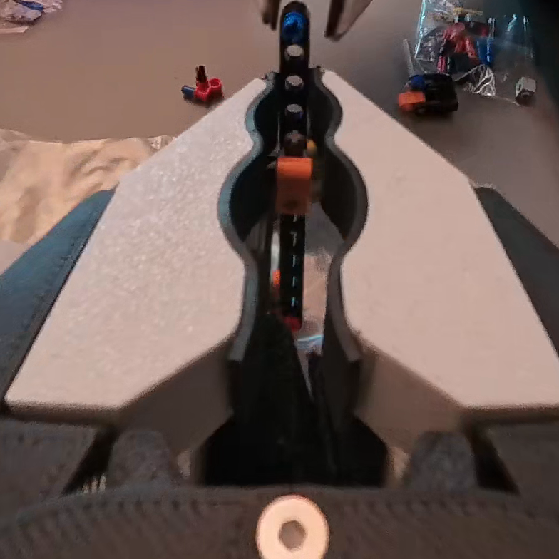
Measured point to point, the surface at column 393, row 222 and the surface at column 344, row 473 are 6.5 inches apart.
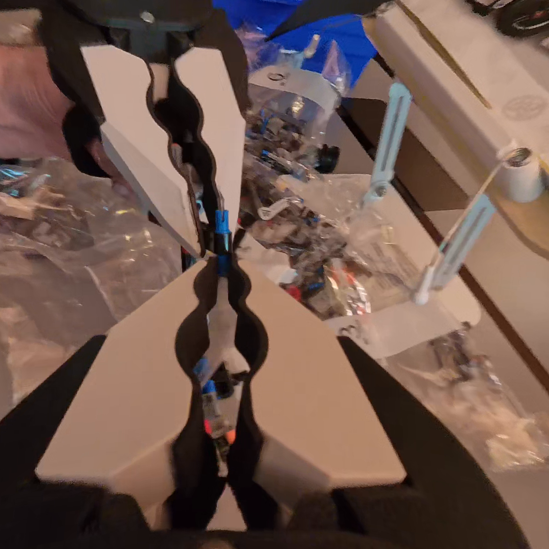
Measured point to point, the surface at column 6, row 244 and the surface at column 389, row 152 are 14.8 inches apart.
